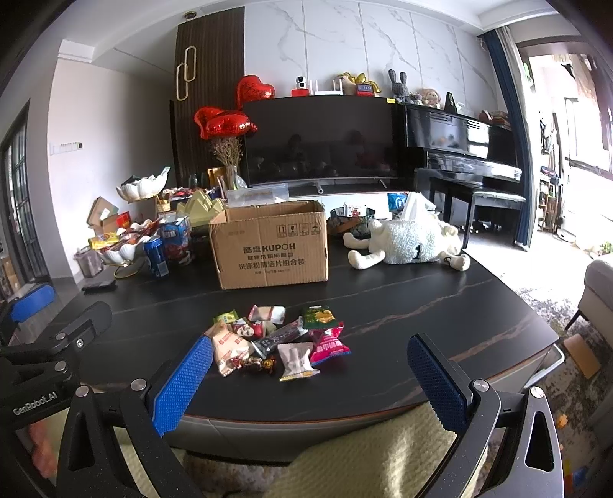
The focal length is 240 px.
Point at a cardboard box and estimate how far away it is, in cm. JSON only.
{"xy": [274, 245], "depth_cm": 45.7}
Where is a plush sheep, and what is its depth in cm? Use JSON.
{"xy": [410, 241], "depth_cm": 52.5}
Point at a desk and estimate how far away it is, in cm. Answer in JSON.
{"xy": [441, 307], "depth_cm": 39.6}
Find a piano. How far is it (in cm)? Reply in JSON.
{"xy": [460, 142], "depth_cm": 156.2}
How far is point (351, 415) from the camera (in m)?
0.235
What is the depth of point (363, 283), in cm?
49.3
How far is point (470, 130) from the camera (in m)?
1.503
